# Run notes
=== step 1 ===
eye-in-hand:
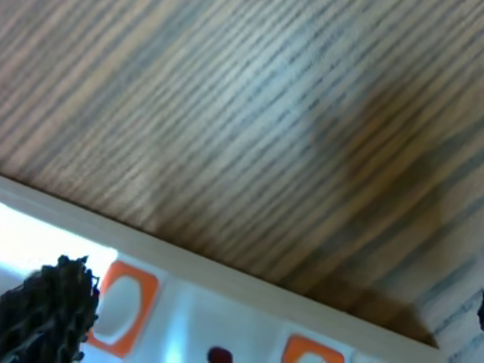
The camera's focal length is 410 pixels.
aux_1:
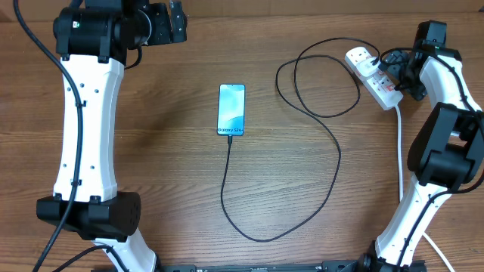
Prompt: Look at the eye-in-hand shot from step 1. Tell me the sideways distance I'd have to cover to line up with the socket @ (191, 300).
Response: left 2.9 cm

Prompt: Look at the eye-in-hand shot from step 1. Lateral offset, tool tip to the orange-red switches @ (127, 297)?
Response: left 4.7 cm

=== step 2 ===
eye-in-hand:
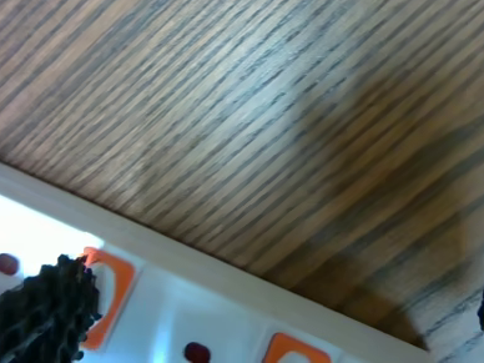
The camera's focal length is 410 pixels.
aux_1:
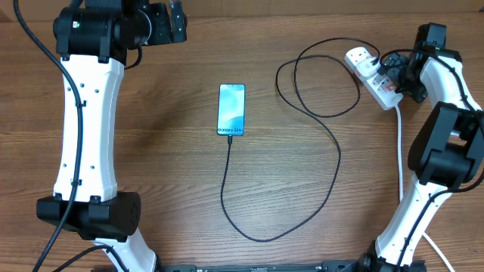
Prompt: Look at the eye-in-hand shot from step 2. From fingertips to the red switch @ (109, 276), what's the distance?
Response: ~4.9 cm

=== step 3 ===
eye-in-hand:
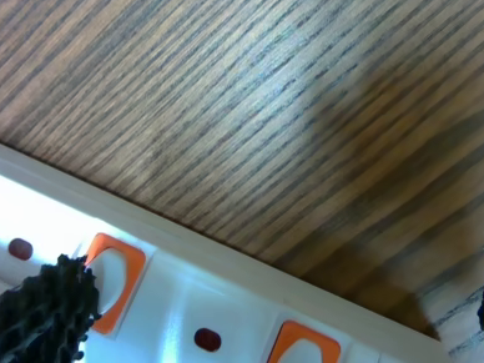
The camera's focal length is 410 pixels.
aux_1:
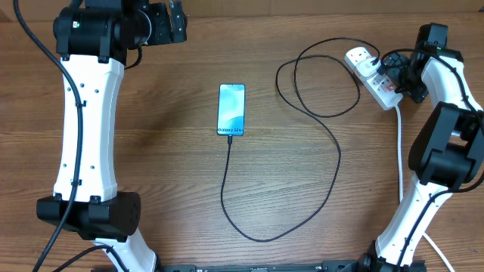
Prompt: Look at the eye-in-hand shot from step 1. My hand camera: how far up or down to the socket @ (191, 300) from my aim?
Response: down 1.5 cm

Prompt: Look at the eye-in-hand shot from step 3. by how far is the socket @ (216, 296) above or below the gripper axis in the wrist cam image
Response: down 0.7 cm

